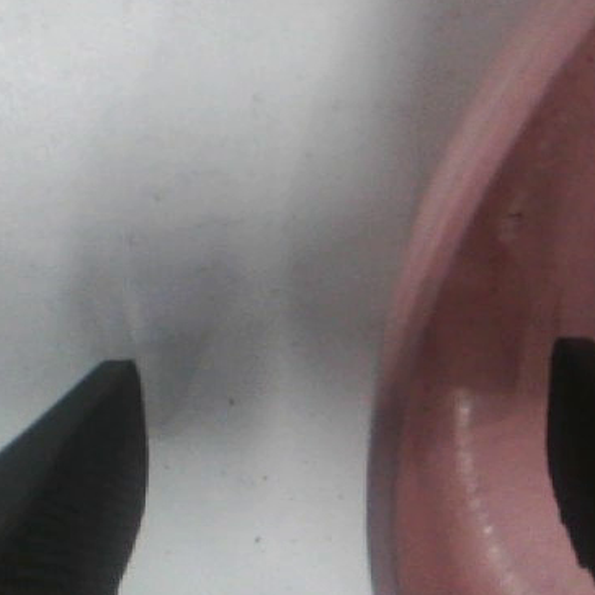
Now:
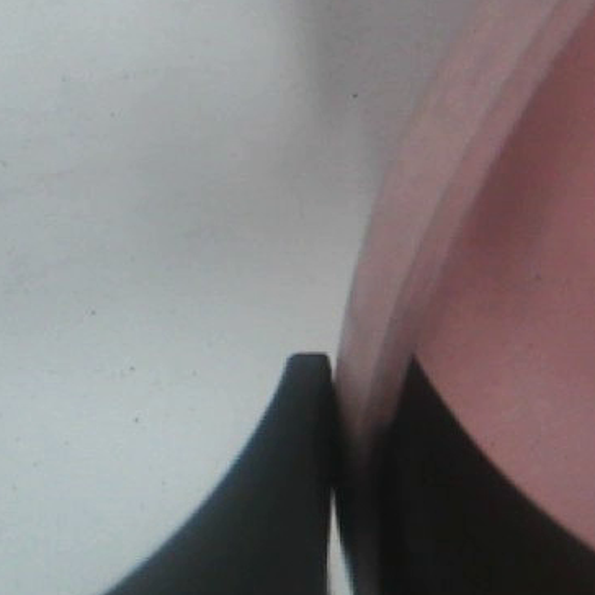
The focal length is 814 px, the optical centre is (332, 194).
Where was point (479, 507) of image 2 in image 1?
on the gripper
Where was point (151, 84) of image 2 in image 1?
[381, 135]
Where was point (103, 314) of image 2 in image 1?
[254, 415]
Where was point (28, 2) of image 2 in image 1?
[246, 3]
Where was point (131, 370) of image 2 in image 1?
[273, 487]
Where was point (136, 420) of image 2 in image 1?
[265, 547]
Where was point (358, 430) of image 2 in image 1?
on the gripper
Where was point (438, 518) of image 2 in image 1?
on the gripper
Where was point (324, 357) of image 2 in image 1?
on the gripper
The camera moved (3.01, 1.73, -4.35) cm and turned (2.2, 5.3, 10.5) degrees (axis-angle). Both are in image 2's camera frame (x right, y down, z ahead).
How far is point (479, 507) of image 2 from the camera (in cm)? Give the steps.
In image 1: it moves with the camera, so can't triangulate
Depth by eye ≈ 7.8 cm
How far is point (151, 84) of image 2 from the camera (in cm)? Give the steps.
In image 1: (381, 135)
Lens distortion: small
Without the rotation = (381, 135) rotated by (-2.2, -5.3, -10.5) degrees = (297, 165)
Disparity in x = 297 − 151 = 146 px
Pixels from centre = 297 − 332 = -35 px
Depth = (focal length × move right − pixels from centre × move ahead) ÷ disparity = (814 × 3.01 − (-35) × (-4.35)) ÷ 146 = (2450.14 − 152.25) ÷ 146 = 2297.89 ÷ 146 = 15.7 cm
